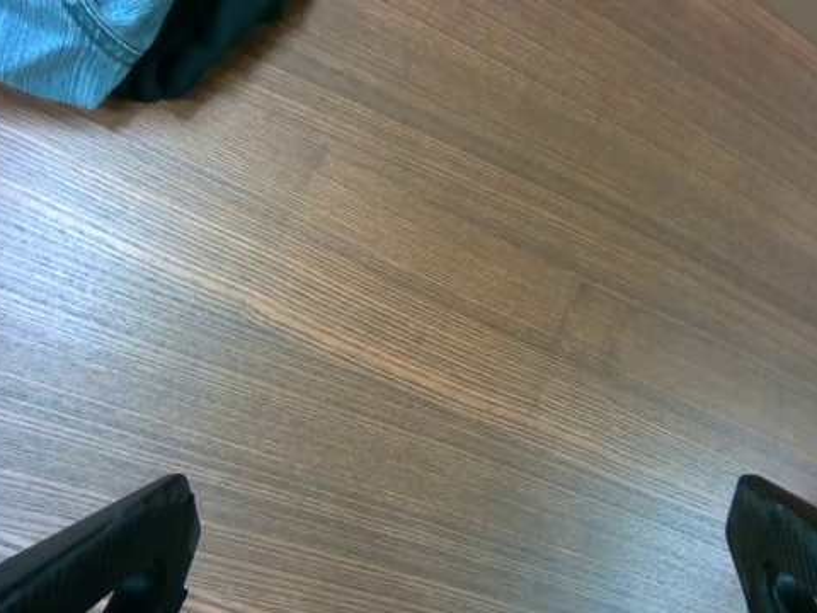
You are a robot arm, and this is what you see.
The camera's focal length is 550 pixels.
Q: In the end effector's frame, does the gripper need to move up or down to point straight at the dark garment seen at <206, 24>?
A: It's up in the gripper's frame.
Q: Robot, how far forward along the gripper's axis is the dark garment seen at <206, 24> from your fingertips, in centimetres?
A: 22.5cm forward.
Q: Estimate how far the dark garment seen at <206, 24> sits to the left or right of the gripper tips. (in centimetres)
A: For the dark garment seen at <206, 24>: 12.5cm left.
